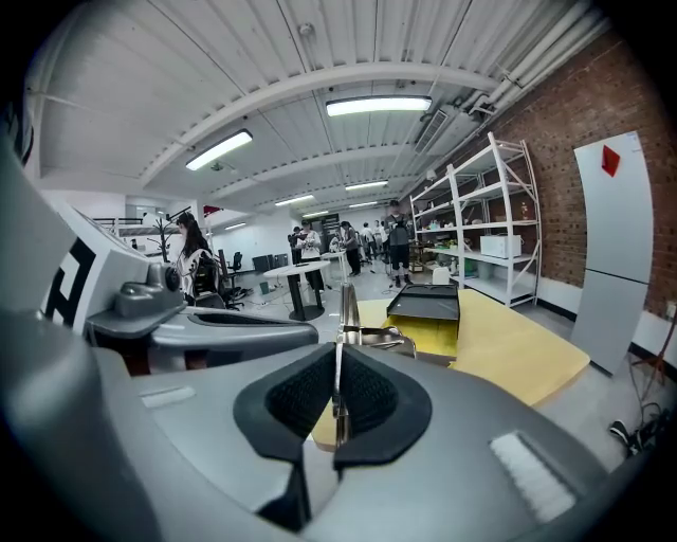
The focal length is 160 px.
Input: Which sits in front relative to the camera, the surface at (253,154) or the surface at (214,194)? Answer in a sentence.
Output: It looks like the surface at (253,154) is nearer.
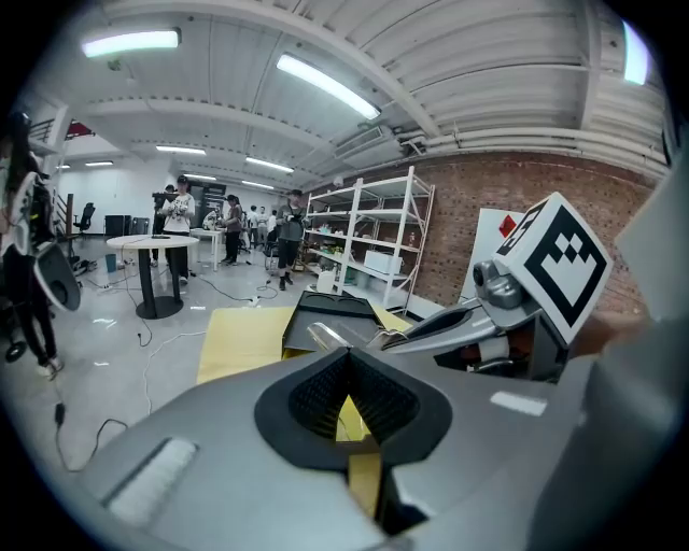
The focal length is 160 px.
Input: Which sits in front relative to the camera, the surface at (347,272) or the surface at (331,310)? Answer in a sentence.
Output: It looks like the surface at (331,310) is nearer.
